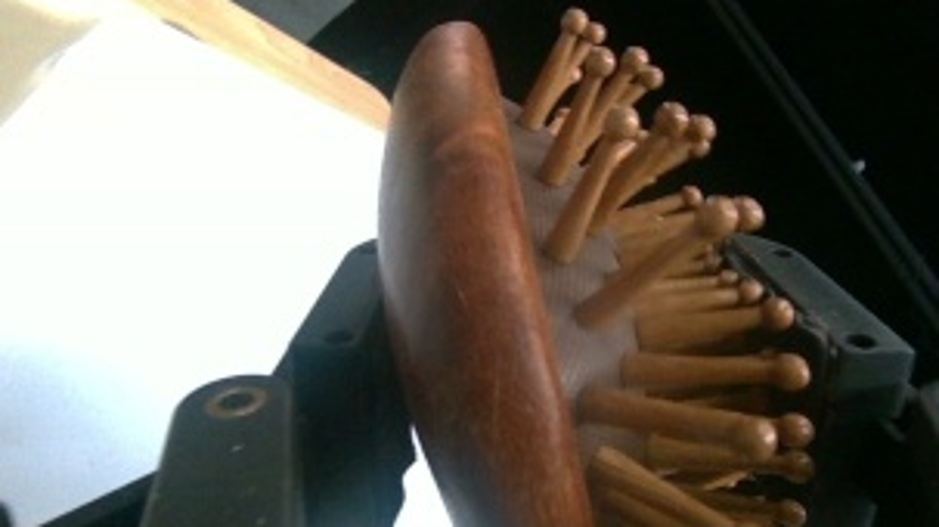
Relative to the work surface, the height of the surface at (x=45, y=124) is 0 centimeters.
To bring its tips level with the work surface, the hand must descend 16 centimeters.
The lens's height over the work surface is 20 centimeters.
